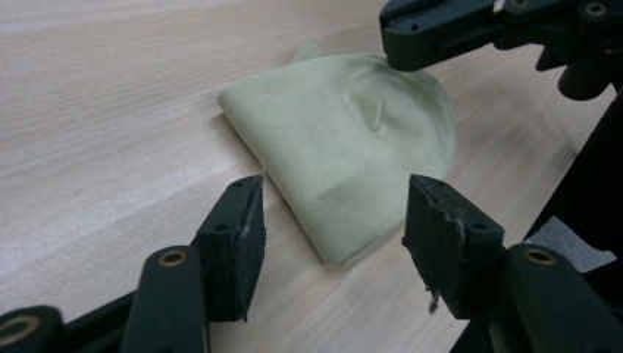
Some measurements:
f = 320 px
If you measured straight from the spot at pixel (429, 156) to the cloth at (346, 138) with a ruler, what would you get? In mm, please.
That's roughly 46 millimetres.

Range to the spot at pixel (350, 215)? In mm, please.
Close to 124 millimetres.

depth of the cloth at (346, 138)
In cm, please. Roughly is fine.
The camera is 12 centimetres from the cloth at (346, 138).

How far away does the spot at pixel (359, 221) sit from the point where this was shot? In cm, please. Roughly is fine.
Roughly 12 centimetres.

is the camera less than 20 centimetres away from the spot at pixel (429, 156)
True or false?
true

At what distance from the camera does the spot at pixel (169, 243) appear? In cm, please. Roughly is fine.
Approximately 10 centimetres.

